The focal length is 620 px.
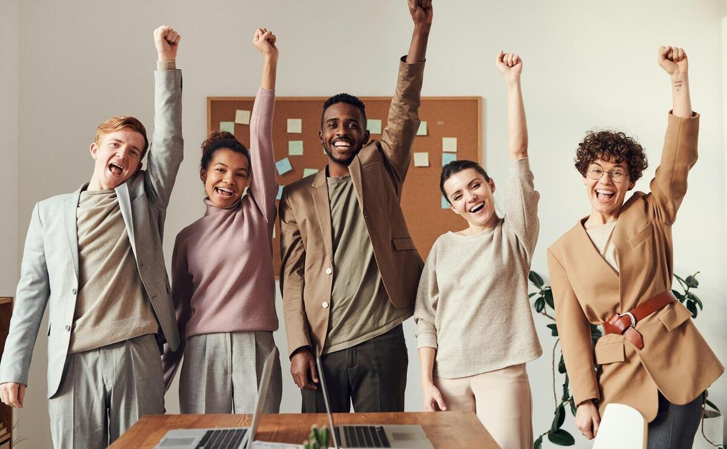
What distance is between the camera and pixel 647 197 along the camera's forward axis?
1.92 metres

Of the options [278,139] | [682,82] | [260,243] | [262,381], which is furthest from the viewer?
[278,139]

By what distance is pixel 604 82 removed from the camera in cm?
351

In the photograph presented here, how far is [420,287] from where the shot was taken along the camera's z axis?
2059mm

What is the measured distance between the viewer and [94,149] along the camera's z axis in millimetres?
2129

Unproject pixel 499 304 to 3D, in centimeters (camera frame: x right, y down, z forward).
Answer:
(41, 24, 189)

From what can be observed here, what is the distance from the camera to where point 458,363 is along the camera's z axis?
6.13ft

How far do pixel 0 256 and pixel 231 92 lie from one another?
1481 millimetres

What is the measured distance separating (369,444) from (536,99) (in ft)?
8.71

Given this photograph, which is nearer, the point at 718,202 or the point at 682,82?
the point at 682,82

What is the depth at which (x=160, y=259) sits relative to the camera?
2.08 m

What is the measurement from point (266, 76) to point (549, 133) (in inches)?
75.1

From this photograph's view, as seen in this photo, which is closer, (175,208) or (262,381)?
(262,381)

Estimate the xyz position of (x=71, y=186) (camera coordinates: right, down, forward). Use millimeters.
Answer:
(-1621, -212, 3449)

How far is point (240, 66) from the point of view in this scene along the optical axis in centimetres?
346

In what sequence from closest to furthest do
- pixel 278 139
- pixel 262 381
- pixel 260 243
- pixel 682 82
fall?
1. pixel 262 381
2. pixel 682 82
3. pixel 260 243
4. pixel 278 139

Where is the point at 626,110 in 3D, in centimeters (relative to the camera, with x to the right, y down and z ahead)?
(148, -64, 351)

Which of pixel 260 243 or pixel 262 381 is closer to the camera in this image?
pixel 262 381

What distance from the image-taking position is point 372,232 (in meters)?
2.13

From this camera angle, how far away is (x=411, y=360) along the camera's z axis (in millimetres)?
3465

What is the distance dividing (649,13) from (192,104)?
2.62 meters

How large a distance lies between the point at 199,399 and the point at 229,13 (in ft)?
7.51

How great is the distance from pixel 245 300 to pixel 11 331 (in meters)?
0.75
